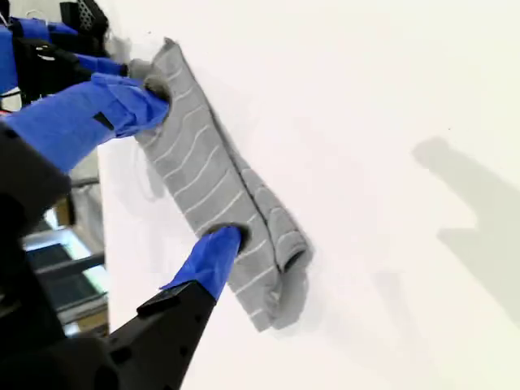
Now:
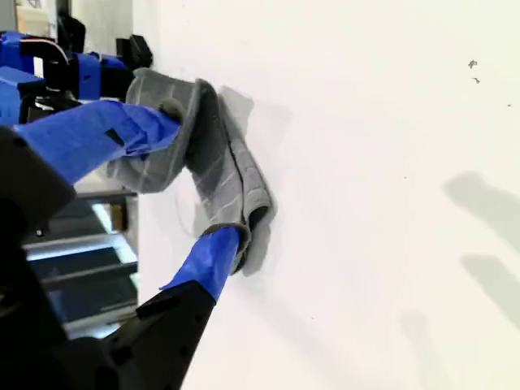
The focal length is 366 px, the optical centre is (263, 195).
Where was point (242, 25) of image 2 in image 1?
out of view
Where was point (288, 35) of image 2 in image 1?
out of view
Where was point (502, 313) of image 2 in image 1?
out of view
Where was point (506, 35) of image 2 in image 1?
out of view
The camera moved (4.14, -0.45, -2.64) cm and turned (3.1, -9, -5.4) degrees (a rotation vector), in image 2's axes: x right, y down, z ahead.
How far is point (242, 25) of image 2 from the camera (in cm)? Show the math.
Match in image 1: out of view, so can't triangulate
Estimated depth ≈ 35.6 cm
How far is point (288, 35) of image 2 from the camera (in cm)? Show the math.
Match in image 1: out of view, so can't triangulate
Estimated depth ≈ 30.2 cm
